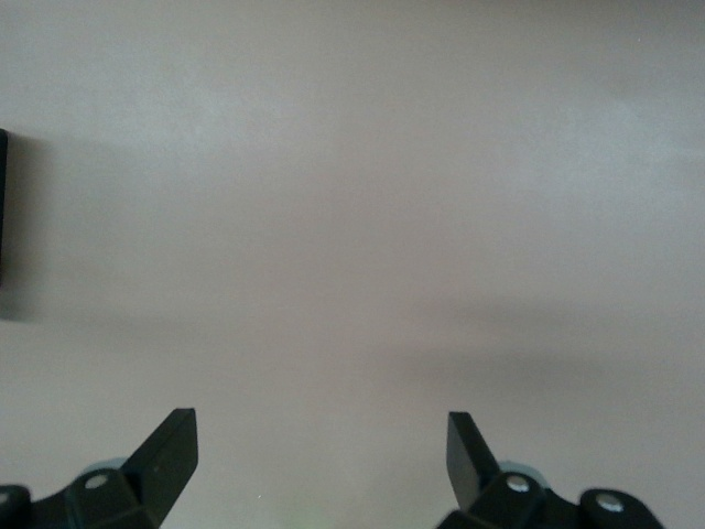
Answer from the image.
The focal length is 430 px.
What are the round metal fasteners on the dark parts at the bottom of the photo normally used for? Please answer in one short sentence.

They are normally used to hold parts together.

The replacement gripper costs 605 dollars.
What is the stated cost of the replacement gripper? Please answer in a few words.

605 dollars

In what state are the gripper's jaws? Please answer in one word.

Open

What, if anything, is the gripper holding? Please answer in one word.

Nothing

If I'm looking through this camera, how far away is the spot at [3, 211] in mm?

about 562 mm

